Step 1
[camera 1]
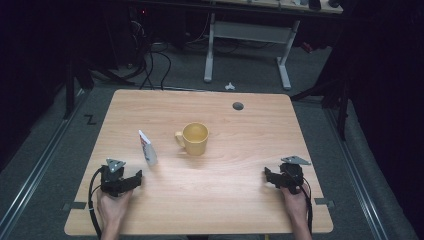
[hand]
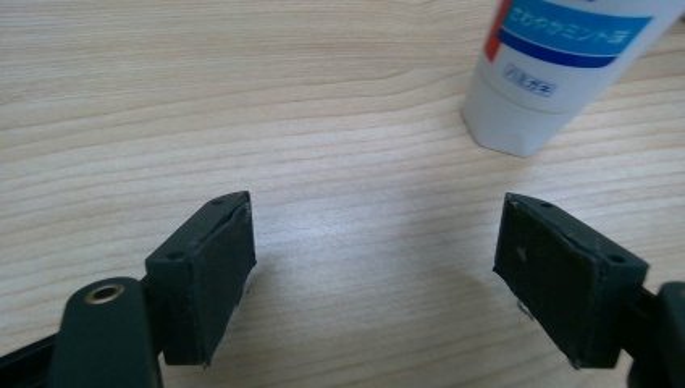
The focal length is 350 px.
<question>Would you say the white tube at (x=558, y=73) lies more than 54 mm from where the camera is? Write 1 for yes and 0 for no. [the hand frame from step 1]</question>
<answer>1</answer>
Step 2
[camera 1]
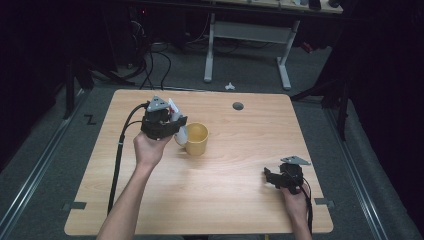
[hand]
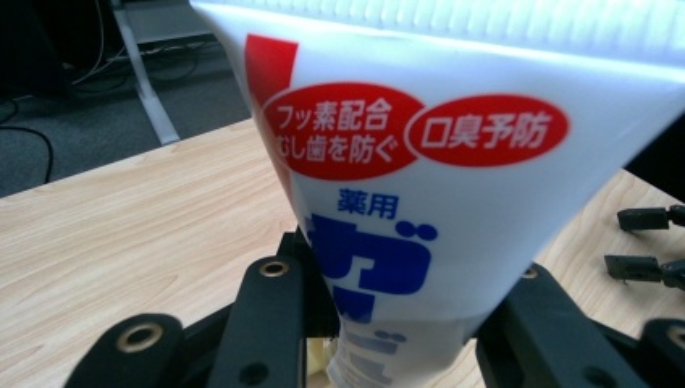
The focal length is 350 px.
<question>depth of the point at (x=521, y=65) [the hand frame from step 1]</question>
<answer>102 mm.</answer>
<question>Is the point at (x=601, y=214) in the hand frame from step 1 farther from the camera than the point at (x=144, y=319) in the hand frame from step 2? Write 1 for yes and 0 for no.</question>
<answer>1</answer>
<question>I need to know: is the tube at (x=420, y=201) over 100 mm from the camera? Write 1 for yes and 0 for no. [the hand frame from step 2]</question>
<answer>0</answer>
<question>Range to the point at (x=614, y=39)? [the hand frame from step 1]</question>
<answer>86 mm.</answer>
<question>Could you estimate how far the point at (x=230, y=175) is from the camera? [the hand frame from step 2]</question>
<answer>388 mm.</answer>
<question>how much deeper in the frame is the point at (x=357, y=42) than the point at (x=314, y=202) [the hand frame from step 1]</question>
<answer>42 mm.</answer>
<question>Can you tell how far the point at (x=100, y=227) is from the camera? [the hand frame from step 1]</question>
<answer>114 mm.</answer>
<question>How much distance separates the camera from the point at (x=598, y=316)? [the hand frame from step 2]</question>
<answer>313 mm.</answer>
